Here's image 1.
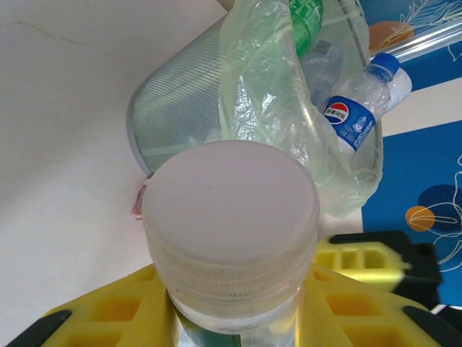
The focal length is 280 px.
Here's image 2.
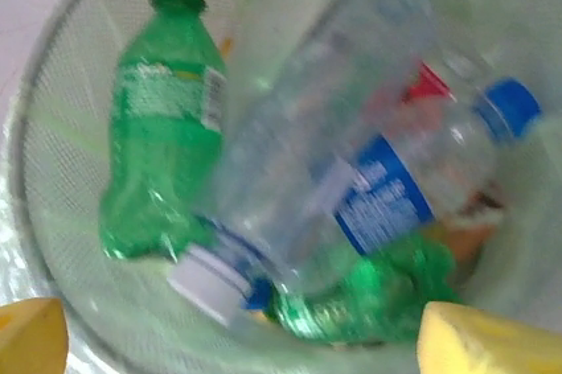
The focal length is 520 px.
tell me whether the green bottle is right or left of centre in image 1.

Right

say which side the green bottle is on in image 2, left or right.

Left

